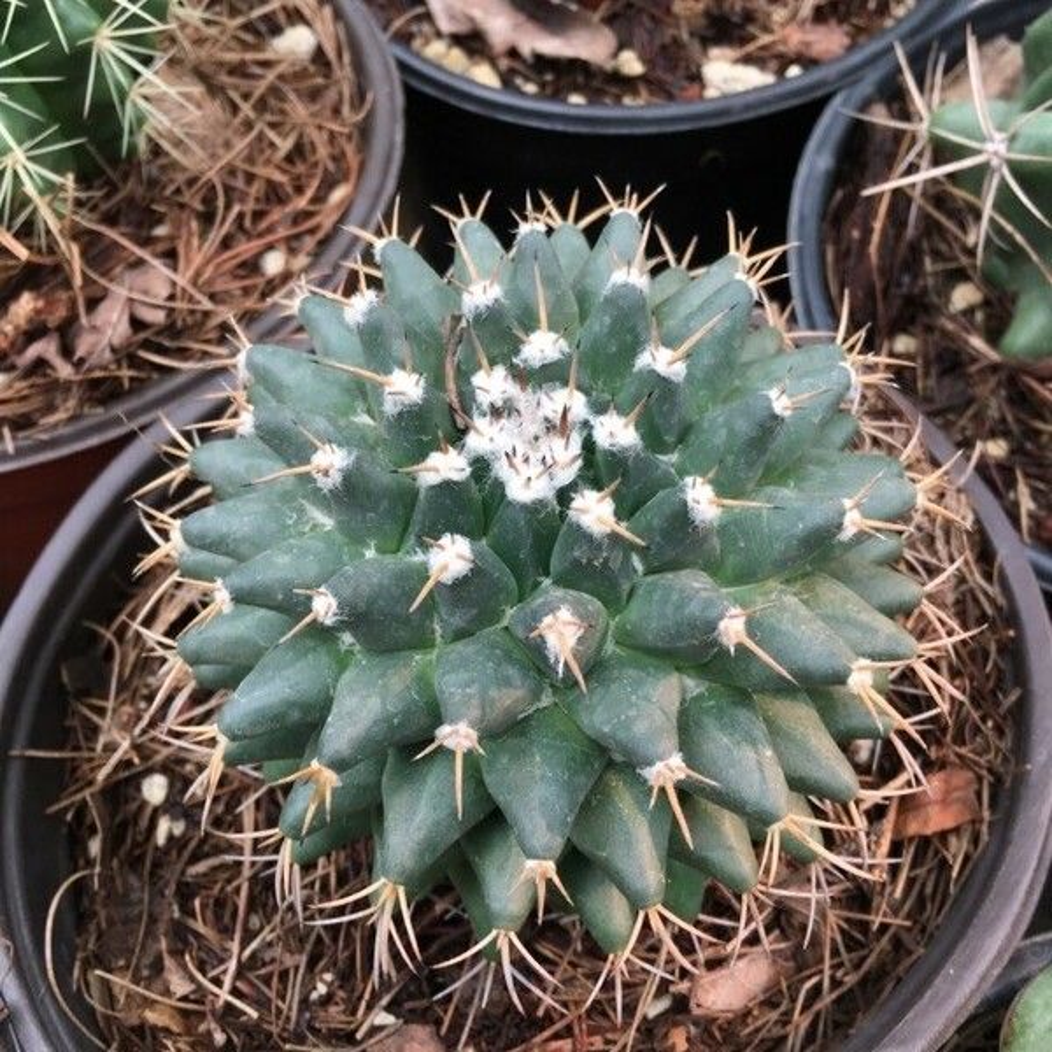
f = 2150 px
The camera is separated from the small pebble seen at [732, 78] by 0.47 meters.
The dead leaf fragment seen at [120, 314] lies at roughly 0.39 meters from the camera.
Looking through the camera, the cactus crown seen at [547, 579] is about 0.30 meters away.
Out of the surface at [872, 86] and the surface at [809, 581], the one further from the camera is the surface at [872, 86].
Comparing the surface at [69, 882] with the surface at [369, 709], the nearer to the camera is the surface at [369, 709].
